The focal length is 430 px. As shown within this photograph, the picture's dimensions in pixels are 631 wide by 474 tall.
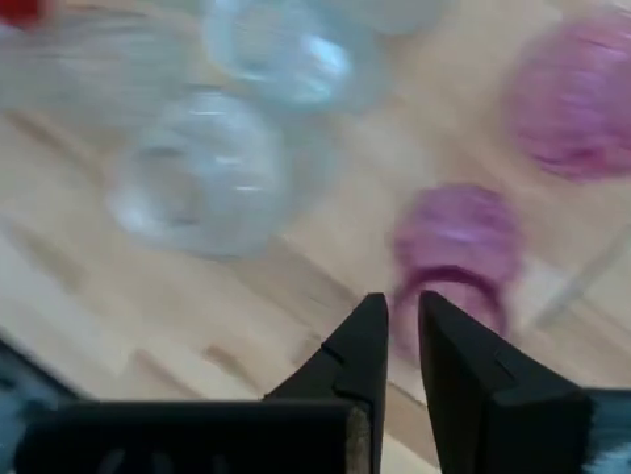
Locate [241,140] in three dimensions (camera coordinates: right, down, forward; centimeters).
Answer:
(-4.3, -5.7, 25.7)

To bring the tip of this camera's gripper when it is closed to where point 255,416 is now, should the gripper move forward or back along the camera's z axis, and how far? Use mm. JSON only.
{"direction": "back", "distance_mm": 72}

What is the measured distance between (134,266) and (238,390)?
0.447 ft

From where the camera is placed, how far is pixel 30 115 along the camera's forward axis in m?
0.36

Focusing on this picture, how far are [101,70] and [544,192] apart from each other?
0.31m

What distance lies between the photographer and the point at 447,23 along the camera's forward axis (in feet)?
0.69

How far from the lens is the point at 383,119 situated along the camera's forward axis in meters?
0.23

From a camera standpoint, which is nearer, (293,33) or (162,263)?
(293,33)

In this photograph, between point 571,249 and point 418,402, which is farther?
point 418,402

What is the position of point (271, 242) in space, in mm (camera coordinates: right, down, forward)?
(-31, 4, 319)

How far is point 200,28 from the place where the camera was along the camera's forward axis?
0.25 m

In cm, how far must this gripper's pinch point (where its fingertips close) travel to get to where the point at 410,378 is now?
23.0

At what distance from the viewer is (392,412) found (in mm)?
329

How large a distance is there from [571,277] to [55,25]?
39.5 cm

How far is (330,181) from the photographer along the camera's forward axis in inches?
9.77

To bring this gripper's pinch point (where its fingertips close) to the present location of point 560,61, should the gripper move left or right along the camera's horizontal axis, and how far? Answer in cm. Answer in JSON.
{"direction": "right", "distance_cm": 10.3}

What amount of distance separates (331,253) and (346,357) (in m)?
0.20

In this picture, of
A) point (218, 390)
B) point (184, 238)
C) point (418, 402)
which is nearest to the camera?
point (418, 402)

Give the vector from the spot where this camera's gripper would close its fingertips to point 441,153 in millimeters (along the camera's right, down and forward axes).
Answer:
(46, -64, 119)

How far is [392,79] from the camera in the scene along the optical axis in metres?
0.22

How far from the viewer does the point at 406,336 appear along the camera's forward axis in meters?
0.31

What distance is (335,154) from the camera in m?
0.24

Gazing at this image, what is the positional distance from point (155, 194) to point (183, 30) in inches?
5.06

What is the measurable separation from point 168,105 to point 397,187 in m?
0.15

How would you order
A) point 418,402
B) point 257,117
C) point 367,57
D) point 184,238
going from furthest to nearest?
point 184,238
point 418,402
point 257,117
point 367,57

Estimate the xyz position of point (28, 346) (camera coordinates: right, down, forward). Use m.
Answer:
(-0.282, 0.108, 0.449)
